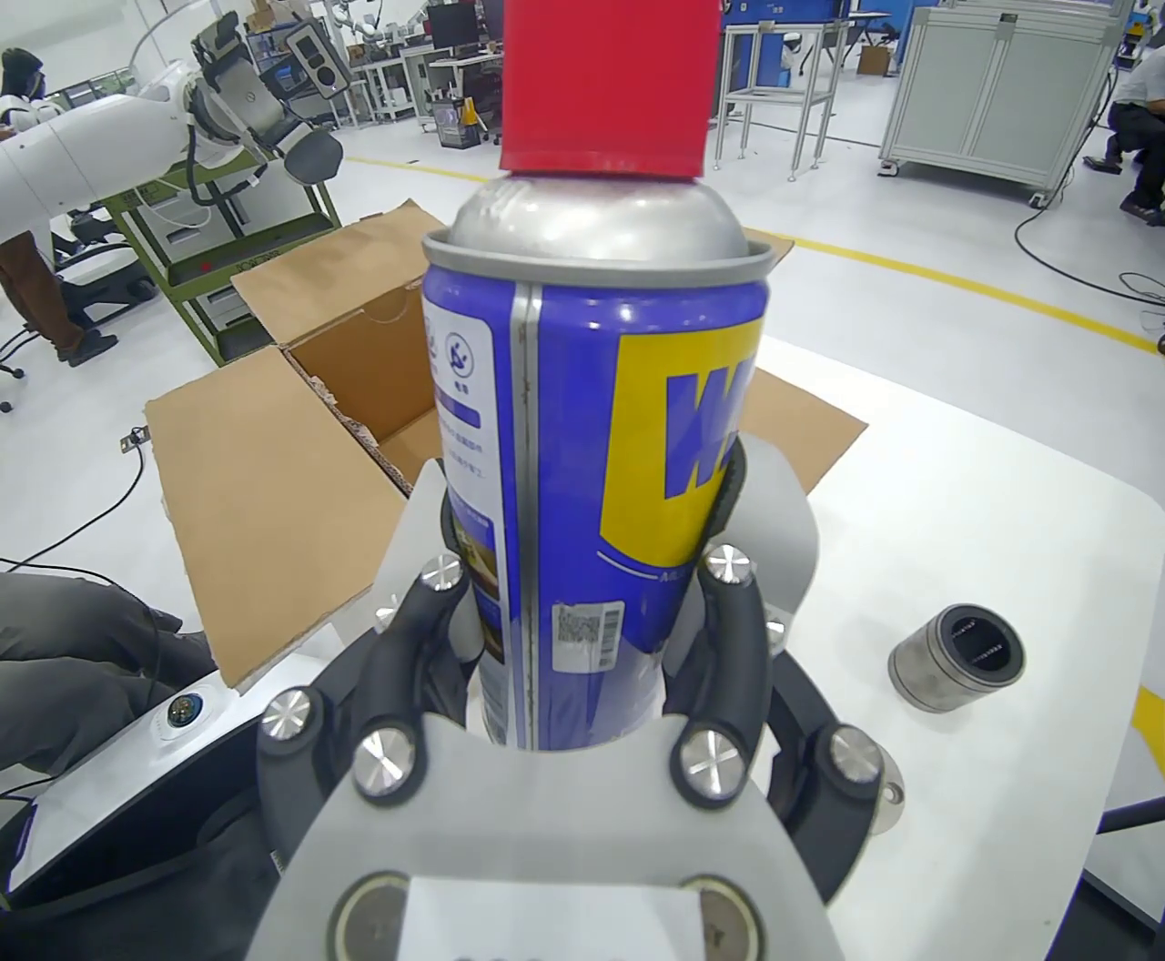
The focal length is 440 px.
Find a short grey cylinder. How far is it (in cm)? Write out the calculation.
Position in the image: (965, 652)
Edge pixels: (893, 684), (1014, 630)
Apparent span = √((1014 − 893)² + (684 − 630)²) = 133 px
Real span ≈ 8.2 cm
Distance = focal length × real span / apparent span = 440 × 8.2 / 133 = 27.1 cm
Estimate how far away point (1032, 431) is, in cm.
120.1
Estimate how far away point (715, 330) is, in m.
0.064
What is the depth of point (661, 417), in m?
0.068
